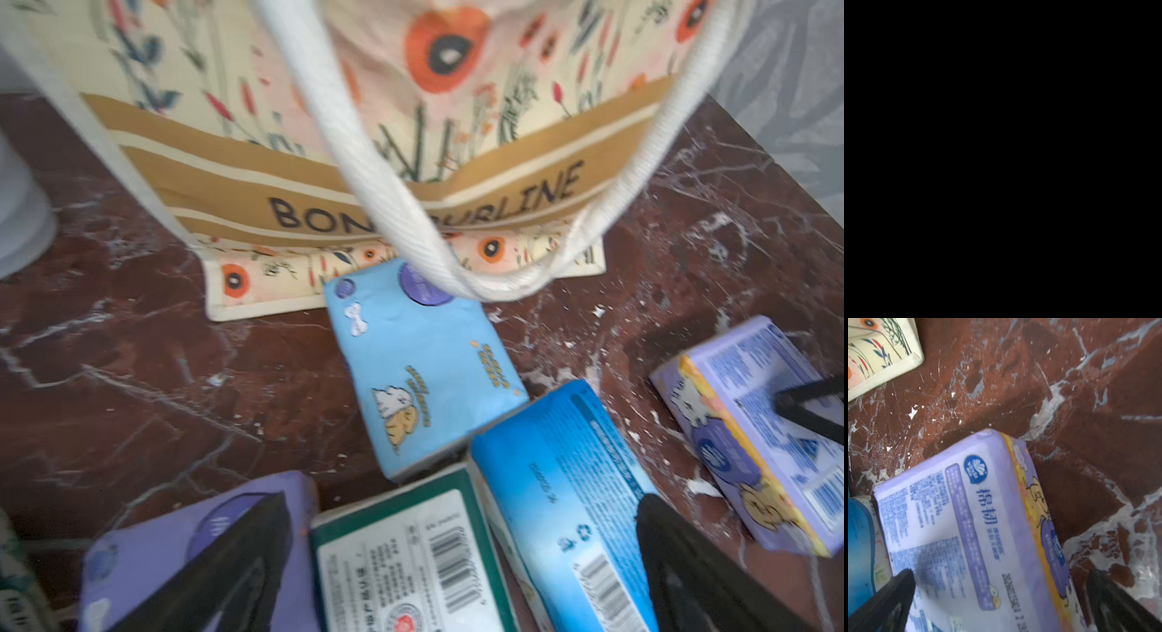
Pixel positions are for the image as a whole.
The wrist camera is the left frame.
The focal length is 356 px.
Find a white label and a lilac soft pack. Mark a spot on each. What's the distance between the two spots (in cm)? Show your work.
White label: pixel (415, 564), depth ≈ 18.0 cm
Lilac soft pack: pixel (169, 540), depth ≈ 16.8 cm
Offset across the image ≈ 11.6 cm
Depth offset = 18.0 − 16.8 = 1.2 cm
Total distance = √(offset across the image² + depth offset²) = √(11.6² + 1.2²) = 11.7 cm
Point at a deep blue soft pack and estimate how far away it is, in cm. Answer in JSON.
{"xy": [557, 493], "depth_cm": 19.6}
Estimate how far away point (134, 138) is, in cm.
16.6
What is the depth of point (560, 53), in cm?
16.4
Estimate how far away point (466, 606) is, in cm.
17.6
